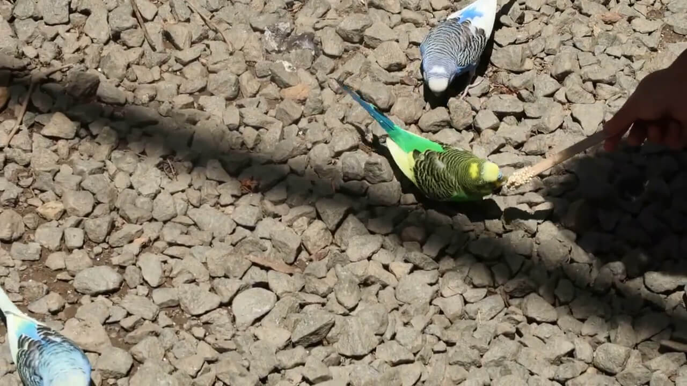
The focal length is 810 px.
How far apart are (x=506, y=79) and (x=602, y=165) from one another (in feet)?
2.23

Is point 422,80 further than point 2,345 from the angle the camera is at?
Yes

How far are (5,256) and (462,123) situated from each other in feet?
6.48

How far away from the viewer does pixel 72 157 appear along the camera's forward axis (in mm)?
3428

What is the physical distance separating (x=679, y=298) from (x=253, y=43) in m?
2.20

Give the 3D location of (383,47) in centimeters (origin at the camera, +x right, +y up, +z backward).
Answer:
(19, 69, -386)

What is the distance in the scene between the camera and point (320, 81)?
376cm

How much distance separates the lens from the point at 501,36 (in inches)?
156

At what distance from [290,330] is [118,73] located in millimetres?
1551

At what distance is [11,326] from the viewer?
2.81 metres

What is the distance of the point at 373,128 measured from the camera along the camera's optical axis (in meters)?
3.52

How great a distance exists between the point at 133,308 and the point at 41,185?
74cm

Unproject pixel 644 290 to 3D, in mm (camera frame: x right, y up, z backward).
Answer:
(1131, -368, -3029)

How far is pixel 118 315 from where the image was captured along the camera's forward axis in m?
2.96

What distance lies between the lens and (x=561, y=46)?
3.89 meters

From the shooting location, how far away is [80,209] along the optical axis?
3232 mm

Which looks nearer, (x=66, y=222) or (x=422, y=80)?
(x=66, y=222)

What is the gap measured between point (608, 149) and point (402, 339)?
105cm

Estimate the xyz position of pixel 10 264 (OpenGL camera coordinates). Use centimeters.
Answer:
(-128, -27, -310)

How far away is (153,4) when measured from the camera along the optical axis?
13.1 ft
